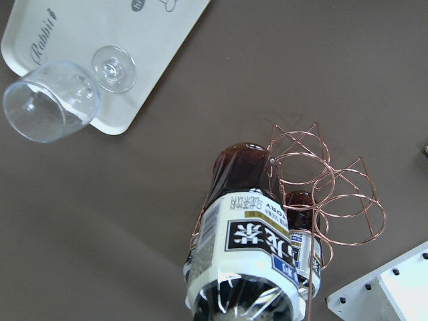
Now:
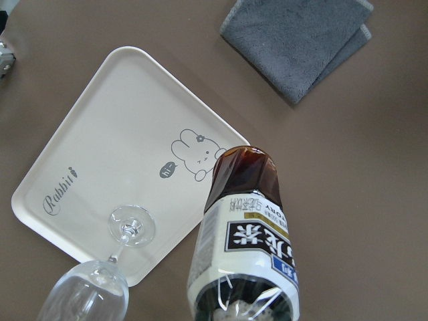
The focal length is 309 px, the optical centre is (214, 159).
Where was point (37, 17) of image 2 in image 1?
out of view
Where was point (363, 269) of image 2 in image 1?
[339, 101]
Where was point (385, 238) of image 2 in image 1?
[360, 62]
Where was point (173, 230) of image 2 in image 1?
[152, 71]
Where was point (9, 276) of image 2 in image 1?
[13, 135]
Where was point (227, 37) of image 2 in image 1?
out of view
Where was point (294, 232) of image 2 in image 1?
[268, 63]
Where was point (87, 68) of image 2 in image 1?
out of view
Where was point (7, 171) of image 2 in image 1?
out of view
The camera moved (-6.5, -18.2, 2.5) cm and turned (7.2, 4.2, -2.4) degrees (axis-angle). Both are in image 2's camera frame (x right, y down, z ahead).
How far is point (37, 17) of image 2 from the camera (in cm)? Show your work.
In image 1: out of view, so can't triangulate
Depth: about 36.1 cm
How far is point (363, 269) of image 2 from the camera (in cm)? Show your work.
In image 1: (339, 101)
Lens distortion: small
With the camera's turn undone = (339, 101) rotated by (-7.2, -4.2, 2.4) degrees = (313, 146)
Disparity in y = 146 - 269 = -123 px
Pixels from centre = 146 - 159 = -13 px
Depth = (focal length * move down - pixels from centre * move ahead) / disparity = (309 * (-18.2) - (-13) * 2.5) / (-123) = (-5623.8 - (-32.5)) / (-123) = -5591.3 / (-123) = 45.5 cm
